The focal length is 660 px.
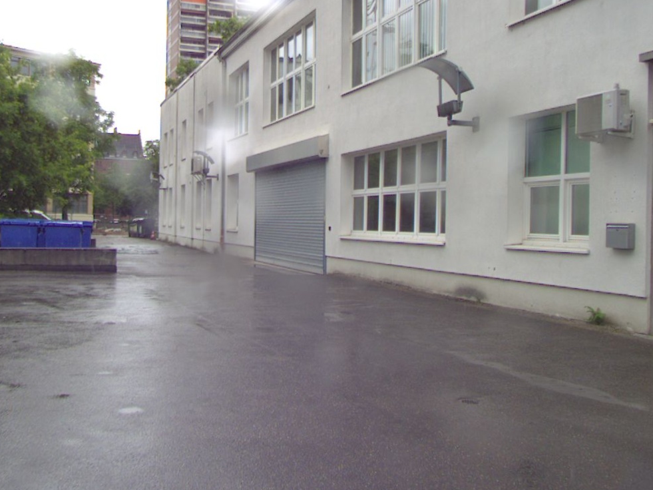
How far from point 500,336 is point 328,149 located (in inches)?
407

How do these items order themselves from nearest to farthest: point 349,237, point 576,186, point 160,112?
point 576,186 → point 349,237 → point 160,112

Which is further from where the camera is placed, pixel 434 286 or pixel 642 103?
pixel 434 286

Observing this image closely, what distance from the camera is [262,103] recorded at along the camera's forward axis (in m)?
23.5

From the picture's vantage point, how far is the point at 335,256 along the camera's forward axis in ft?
59.6

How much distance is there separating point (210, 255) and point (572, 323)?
18431 millimetres

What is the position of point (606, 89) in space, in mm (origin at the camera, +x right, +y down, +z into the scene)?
(3634, -1995, 9399)

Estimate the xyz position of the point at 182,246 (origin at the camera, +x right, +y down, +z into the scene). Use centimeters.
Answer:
(-727, 11, 3273)

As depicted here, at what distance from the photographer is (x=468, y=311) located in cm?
1102

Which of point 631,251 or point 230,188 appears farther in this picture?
point 230,188

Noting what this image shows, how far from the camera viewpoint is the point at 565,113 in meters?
11.0

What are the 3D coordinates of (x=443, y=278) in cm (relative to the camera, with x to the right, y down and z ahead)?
(224, 62, 1362)

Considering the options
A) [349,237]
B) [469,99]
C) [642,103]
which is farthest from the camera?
[349,237]

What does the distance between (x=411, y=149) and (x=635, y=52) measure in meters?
6.63

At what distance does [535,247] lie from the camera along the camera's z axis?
1124 cm

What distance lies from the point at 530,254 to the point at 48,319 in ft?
25.1

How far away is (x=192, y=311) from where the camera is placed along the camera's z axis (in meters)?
10.4

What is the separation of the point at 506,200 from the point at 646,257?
2.83 meters

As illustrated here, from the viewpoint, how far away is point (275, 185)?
2245 centimetres

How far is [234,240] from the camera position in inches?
1062

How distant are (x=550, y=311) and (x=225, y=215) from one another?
62.5 ft

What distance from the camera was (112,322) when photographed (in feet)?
30.5
